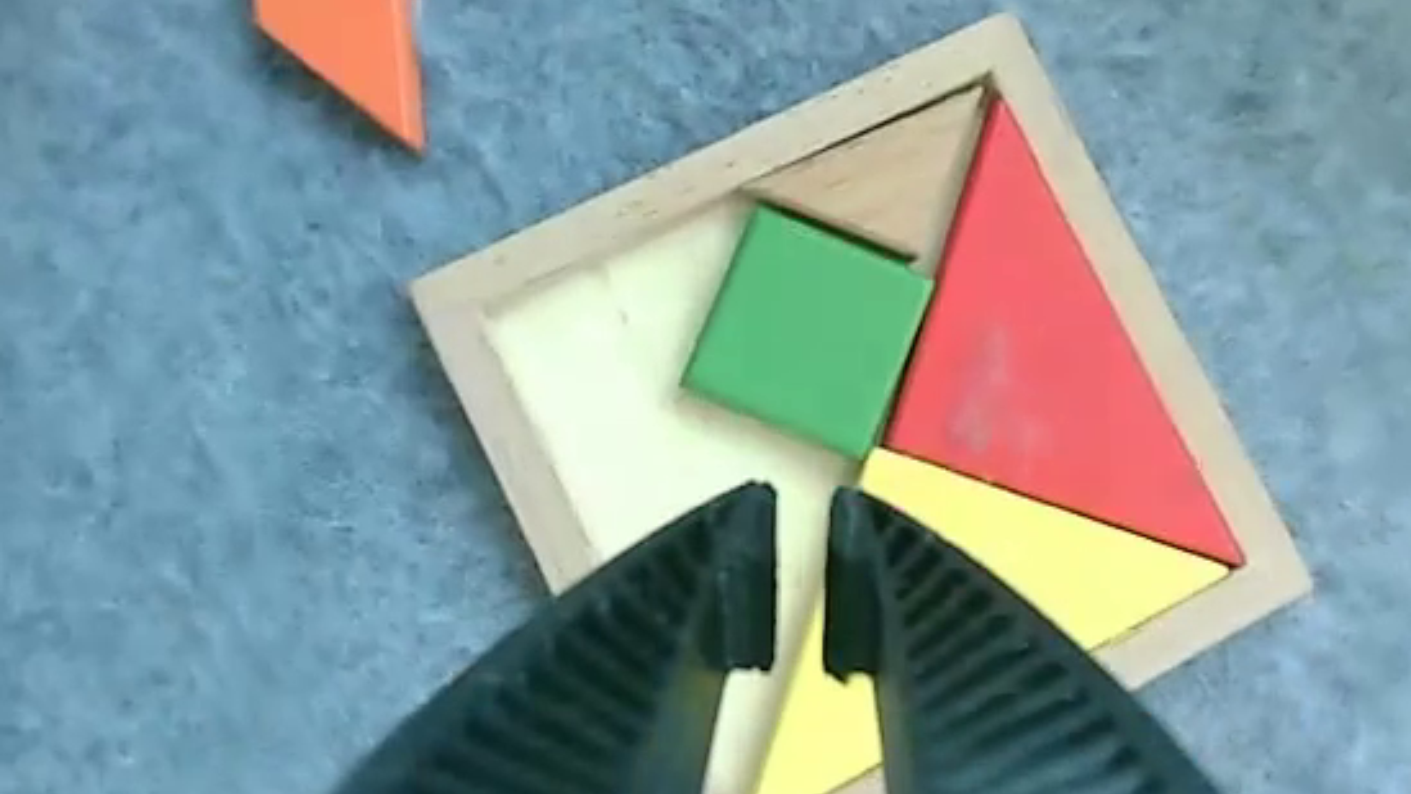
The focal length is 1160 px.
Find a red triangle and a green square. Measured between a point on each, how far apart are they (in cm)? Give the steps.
Red triangle: at (1031, 397), depth ≈ 20.5 cm
Green square: at (813, 319), depth ≈ 20.3 cm
Gap in the image plane ≈ 4.1 cm
Depth gap = 20.5 - 20.3 = 0.2 cm
Distance = sqrt(gap in the image plane^2 + depth gap^2) = sqrt(4.1^2 + 0.2^2) = 4.1 cm
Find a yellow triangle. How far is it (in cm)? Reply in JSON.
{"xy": [1093, 576], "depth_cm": 20.3}
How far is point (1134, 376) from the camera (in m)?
0.208
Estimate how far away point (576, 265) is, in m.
0.205
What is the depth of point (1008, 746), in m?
0.089
